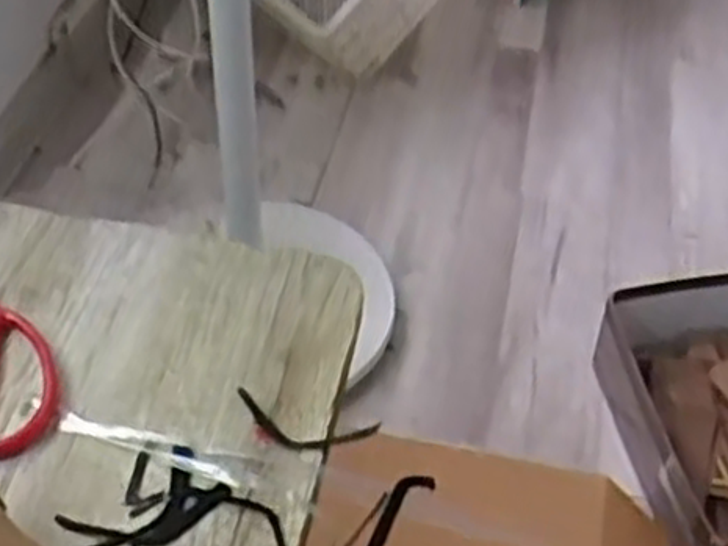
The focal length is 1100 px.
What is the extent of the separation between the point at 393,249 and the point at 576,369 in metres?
0.28

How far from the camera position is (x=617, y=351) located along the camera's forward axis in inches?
50.15

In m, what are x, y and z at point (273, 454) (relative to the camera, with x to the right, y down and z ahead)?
(-0.045, 0.090, 0.546)

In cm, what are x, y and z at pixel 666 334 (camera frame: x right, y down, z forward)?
(35.8, 7.2, 128.8)

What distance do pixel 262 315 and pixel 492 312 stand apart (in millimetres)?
799

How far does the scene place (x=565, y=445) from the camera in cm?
126.5

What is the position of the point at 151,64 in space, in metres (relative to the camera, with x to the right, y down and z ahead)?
(-0.326, -0.320, 1.703)

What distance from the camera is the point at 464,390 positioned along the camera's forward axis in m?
1.31

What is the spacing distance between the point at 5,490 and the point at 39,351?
3.30 inches

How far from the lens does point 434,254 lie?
1.43 m

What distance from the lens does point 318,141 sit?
1.63 meters

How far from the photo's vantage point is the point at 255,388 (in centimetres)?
58.2

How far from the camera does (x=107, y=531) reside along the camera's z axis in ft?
1.70

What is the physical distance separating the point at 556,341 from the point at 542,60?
0.52 m

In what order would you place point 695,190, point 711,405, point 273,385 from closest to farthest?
point 273,385 → point 711,405 → point 695,190

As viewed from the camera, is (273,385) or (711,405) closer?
(273,385)

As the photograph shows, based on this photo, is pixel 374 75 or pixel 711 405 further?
pixel 374 75

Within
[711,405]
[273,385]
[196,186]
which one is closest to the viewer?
[273,385]

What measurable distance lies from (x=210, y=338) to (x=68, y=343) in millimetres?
75

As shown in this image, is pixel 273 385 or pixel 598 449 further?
pixel 598 449

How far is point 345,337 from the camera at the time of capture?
615 mm

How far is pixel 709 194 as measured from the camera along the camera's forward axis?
1513mm

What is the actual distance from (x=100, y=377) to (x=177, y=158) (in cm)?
105.5
